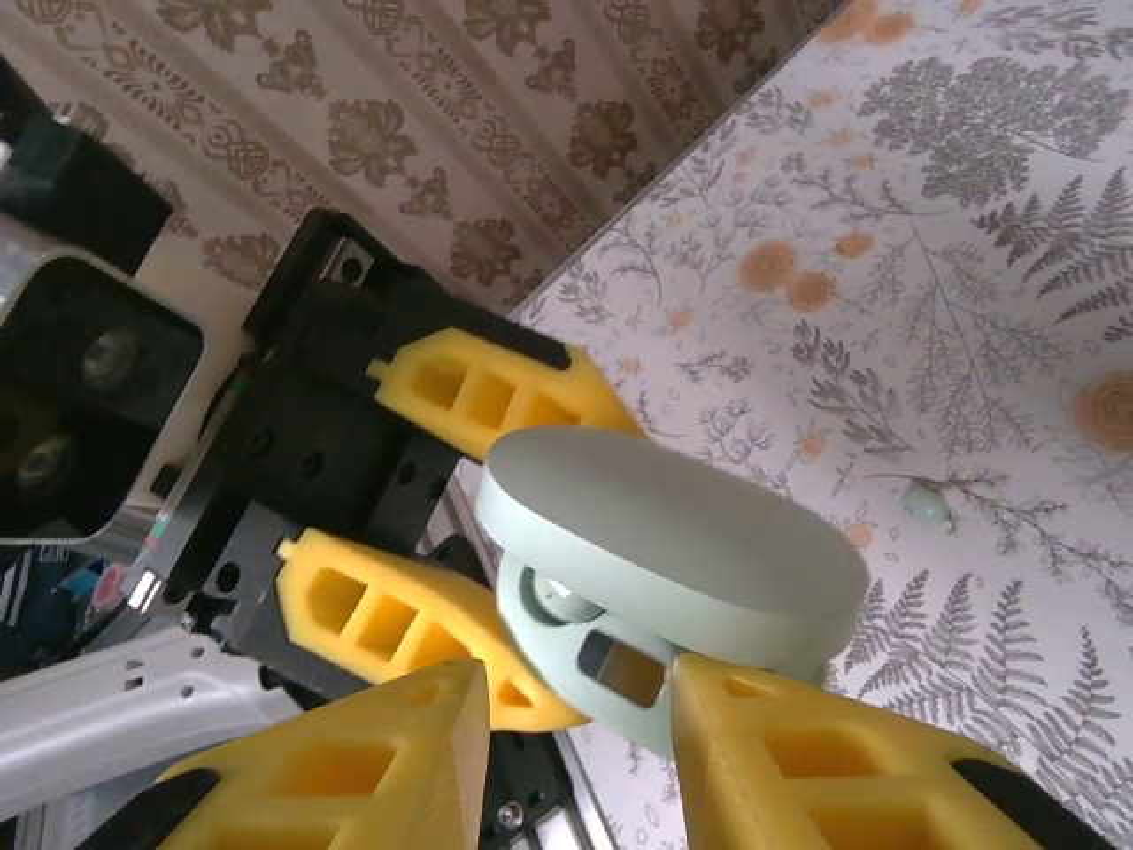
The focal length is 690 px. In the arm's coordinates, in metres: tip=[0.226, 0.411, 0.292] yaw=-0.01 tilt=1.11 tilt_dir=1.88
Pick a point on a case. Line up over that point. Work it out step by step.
Case: pixel (620, 670)
Spot straight below the gripper: (652, 712)
Offset right in the picture ≈ -0.004 m
Offset up in the picture ≈ 0.007 m
Picture right, in the arm's axes = (cos(yaw), sin(yaw)) = (cos(-0.01), sin(-0.01)) = (1.000, -0.010)
Picture up, in the arm's axes = (-sin(yaw), cos(yaw)) = (0.010, 1.000)
Move = offset right × picture right + offset up × picture up = -0.004 × (1.000, -0.010) + 0.007 × (0.010, 1.000) = (-0.004, 0.007) m
New position = tip + move = (0.226, 0.411) + (-0.004, 0.007) = (0.222, 0.418) m
Distance to move = √((-0.004)² + 0.007²) = 0.008 m
Lined up already (within 0.02 m)? 0.008 < 0.02, so yes
